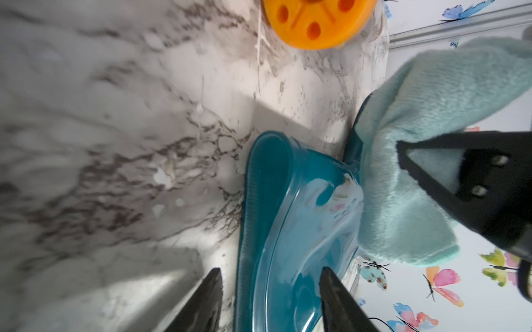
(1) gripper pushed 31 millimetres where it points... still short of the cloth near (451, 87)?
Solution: Yes.
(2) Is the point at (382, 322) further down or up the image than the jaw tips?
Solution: Down.
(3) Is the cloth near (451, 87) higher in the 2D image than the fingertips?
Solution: Yes.
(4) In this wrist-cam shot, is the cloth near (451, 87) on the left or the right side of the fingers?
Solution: right
